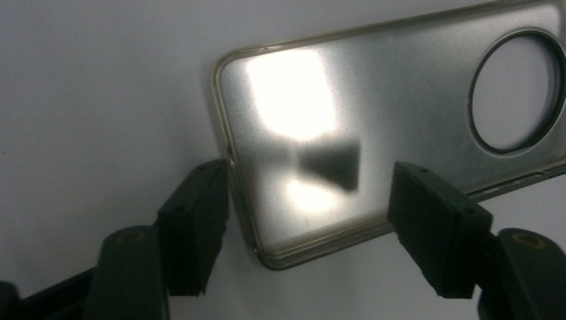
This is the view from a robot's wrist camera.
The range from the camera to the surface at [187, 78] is ten centimetres.
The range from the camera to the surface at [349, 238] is thirteen centimetres.
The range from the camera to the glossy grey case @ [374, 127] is twelve centimetres.
